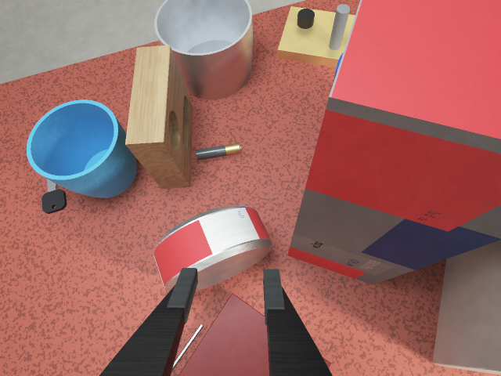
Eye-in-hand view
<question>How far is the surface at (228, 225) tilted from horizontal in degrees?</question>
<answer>25</answer>
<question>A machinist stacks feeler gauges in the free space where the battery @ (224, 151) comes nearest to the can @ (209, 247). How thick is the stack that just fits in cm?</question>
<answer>8</answer>
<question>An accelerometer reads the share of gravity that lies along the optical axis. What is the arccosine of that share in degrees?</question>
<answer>23</answer>
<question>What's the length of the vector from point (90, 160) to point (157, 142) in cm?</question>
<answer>13</answer>
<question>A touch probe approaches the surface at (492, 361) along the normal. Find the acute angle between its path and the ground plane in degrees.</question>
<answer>14</answer>
